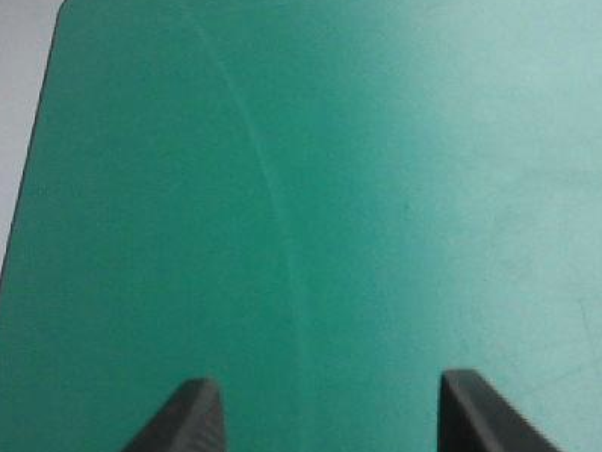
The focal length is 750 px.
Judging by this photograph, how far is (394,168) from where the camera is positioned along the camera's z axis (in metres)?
0.467

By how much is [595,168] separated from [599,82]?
64 mm

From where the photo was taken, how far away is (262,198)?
1.559 feet

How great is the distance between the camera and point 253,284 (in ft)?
1.466

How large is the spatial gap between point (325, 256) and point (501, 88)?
0.523ft

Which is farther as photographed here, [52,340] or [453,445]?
[52,340]

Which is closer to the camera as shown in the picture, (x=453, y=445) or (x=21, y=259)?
(x=453, y=445)

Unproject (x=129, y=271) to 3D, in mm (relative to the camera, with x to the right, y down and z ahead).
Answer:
(-107, 28, 469)

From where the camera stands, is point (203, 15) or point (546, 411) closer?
point (546, 411)

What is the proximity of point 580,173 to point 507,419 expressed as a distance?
373 millimetres

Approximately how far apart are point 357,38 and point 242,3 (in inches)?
3.87

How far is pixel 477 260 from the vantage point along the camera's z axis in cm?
42.5

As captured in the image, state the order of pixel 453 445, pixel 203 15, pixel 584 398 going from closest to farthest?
pixel 453 445 → pixel 584 398 → pixel 203 15

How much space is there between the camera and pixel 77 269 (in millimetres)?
478

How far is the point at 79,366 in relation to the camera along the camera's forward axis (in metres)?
0.445

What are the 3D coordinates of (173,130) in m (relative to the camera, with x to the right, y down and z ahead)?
(-0.088, -0.066, 0.517)

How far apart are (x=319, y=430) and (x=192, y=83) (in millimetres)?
266

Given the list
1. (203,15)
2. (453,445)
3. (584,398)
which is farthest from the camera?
(203,15)

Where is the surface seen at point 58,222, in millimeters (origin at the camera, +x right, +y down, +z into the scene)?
(-160, -2, 499)

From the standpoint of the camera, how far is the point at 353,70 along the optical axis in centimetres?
51.2

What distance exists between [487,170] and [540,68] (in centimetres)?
8.4

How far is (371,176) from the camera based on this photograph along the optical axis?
0.467 metres

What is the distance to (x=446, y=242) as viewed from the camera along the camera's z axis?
43.4 cm
